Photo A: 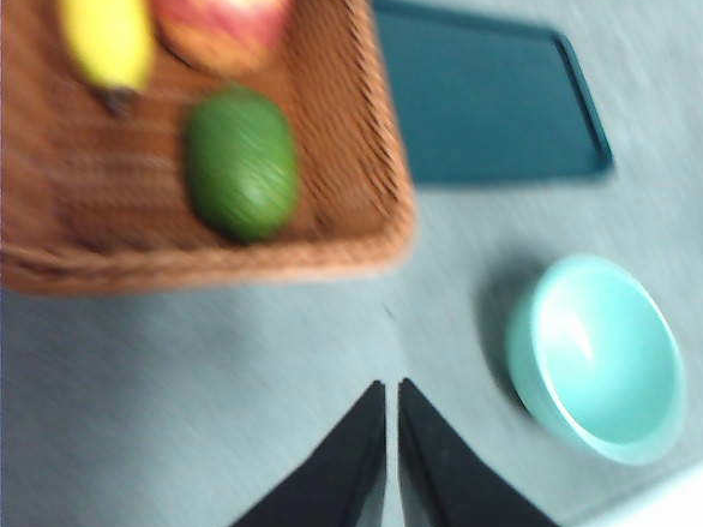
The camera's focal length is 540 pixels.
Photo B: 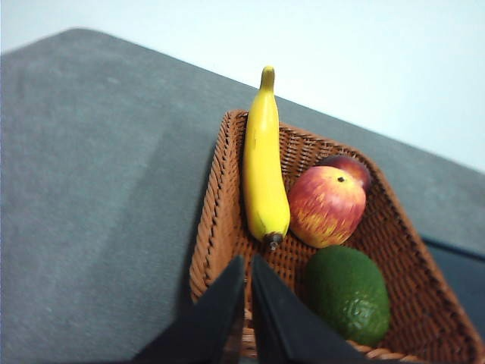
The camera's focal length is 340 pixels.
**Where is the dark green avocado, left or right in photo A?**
left

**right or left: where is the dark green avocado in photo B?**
right

